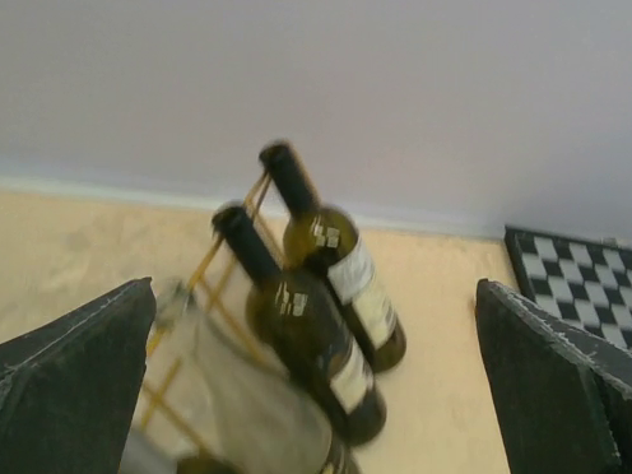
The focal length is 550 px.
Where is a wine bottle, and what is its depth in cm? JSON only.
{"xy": [284, 449], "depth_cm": 41.7}
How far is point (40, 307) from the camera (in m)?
0.550
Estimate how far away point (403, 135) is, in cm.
69.8
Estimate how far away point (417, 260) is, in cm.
77.6
